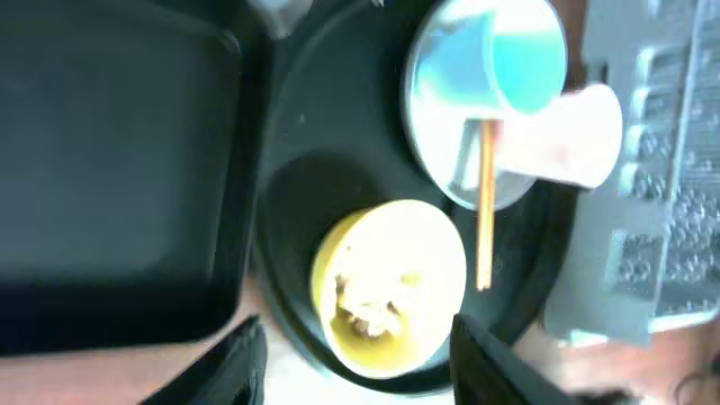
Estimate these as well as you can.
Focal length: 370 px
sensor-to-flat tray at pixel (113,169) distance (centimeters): 20
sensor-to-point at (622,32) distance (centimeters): 39
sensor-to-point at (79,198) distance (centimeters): 19
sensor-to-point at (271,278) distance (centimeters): 25
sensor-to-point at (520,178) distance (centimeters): 36
